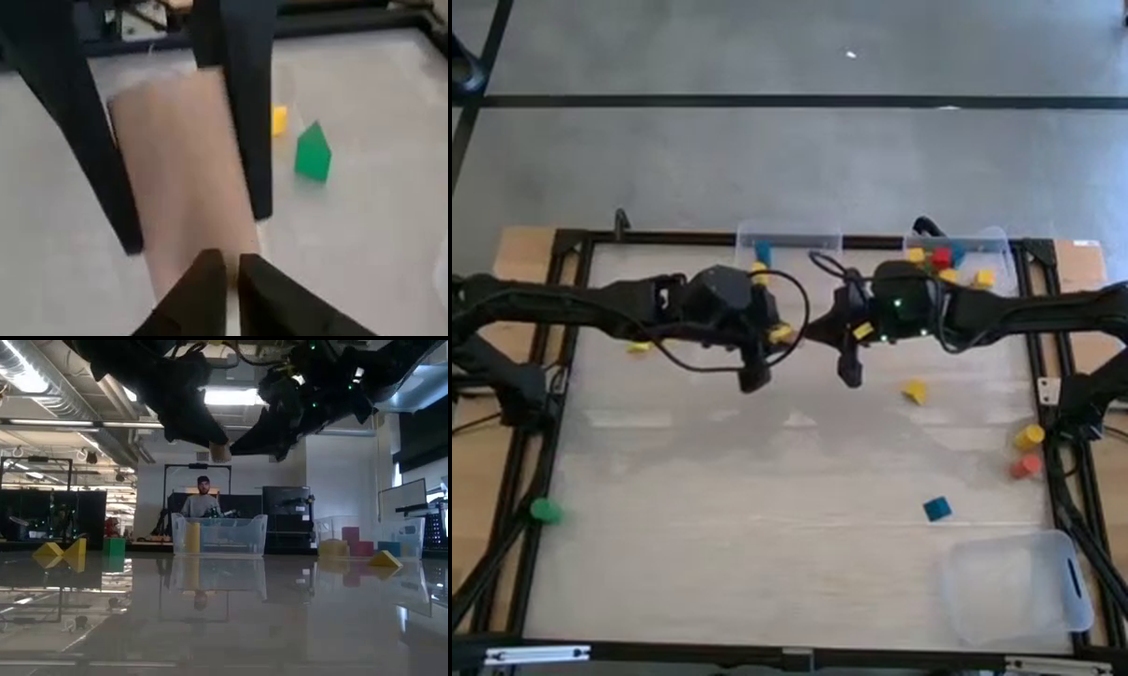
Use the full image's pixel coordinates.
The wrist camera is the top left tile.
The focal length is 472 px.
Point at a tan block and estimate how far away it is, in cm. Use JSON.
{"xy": [178, 180], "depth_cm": 10.9}
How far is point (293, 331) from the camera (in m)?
0.068
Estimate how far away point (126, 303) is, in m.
0.307
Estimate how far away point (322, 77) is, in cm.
47.3
